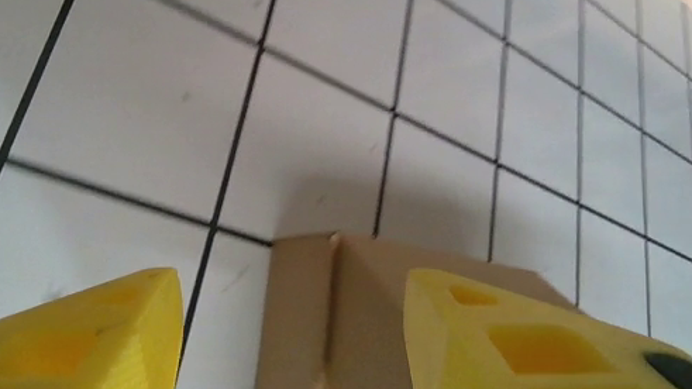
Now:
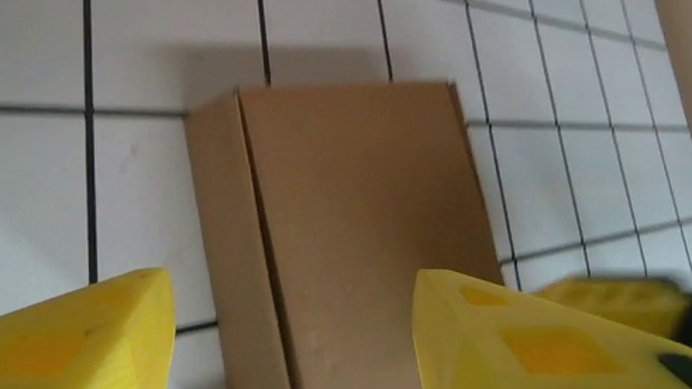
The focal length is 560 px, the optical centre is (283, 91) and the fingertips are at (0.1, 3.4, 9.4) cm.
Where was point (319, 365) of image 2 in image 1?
out of view
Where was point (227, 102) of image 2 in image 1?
[328, 240]
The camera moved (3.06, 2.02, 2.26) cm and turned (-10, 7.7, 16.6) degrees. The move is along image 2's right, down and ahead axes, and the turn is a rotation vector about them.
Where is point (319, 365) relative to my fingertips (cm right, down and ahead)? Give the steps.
Match in image 1: out of view, so can't triangulate
Depth by eye ≈ 22.9 cm
Right of the camera = (x - centre x) × depth / focal length = (319 - 283) × 22.9 / 560 = 1.5 cm
Down from the camera = (y - centre y) × depth / focal length = (365 - 91) × 22.9 / 560 = 11.2 cm
Offset = (right, down, depth) - fingertips = (1.5, 11.2, 22.9) - (0.1, 3.4, 9.4) = (1.4, 7.8, 13.5) cm
Would the fingertips close on that exact spot? no
